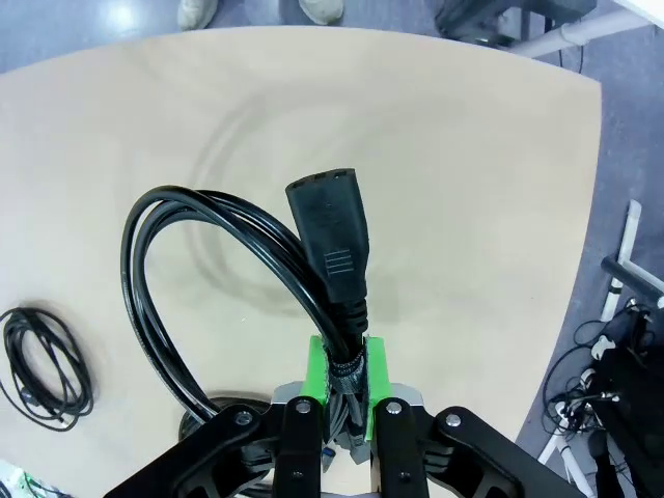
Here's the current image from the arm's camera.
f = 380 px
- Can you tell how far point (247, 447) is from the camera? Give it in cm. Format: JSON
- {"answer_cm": 8.7}
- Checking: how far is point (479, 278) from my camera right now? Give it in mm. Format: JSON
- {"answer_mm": 268}
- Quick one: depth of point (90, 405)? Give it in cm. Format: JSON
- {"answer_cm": 31.2}
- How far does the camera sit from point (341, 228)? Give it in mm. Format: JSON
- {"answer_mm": 114}
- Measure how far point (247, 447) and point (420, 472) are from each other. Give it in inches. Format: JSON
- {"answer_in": 1.7}
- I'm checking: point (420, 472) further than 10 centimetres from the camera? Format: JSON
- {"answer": false}
